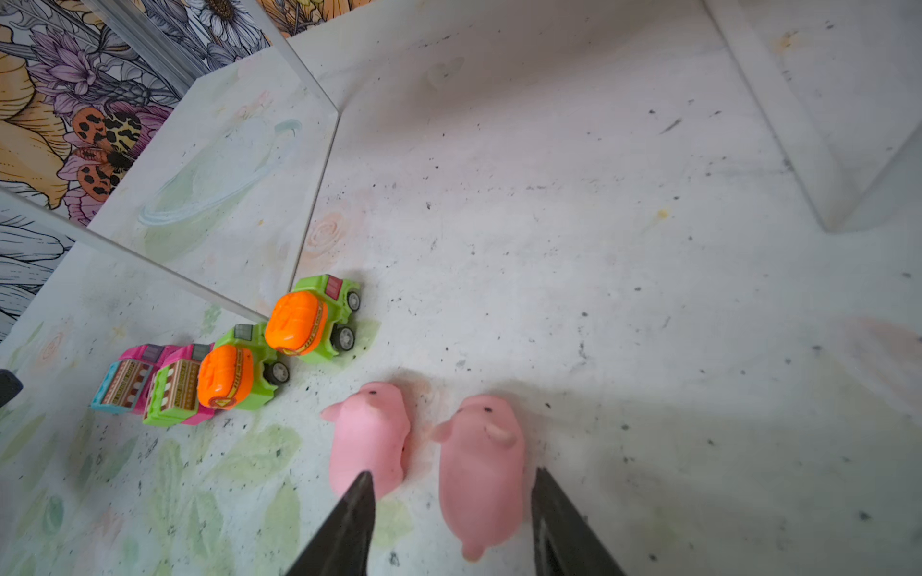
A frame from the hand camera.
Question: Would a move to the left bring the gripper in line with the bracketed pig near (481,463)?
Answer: no

